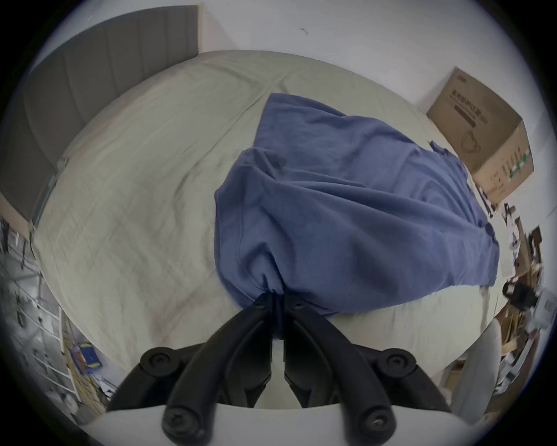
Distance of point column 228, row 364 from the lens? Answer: 4.4 centimeters
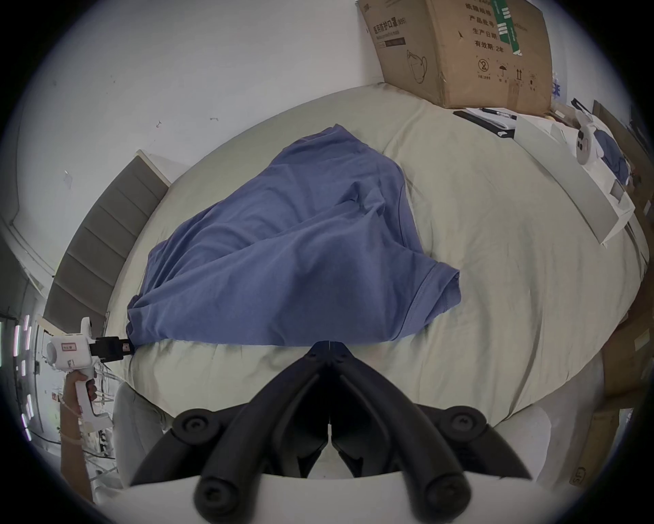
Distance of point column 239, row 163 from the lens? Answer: 50.3 centimeters
